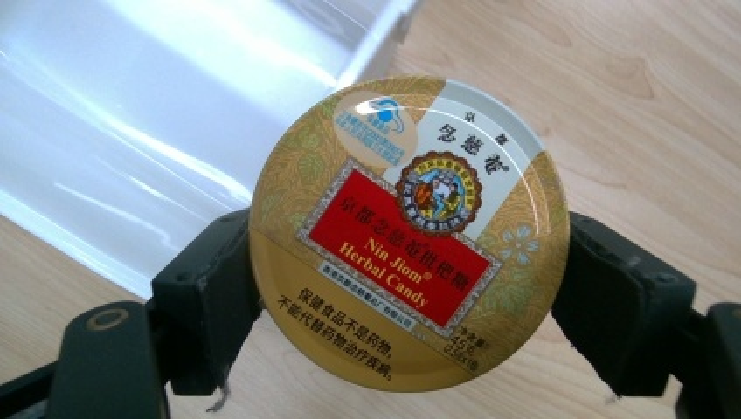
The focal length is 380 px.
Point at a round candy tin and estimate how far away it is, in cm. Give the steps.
Position in the image: (409, 213)
Edges: (250, 233), (568, 233)
Span in the image = 568 − 250 = 318 px
Actual span ≈ 6.6 cm
Depth = focal length × actual span ÷ span in the image = 380 × 6.6 ÷ 318 = 7.9 cm
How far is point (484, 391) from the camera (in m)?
0.256
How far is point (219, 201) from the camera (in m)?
0.246
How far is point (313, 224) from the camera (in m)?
0.078
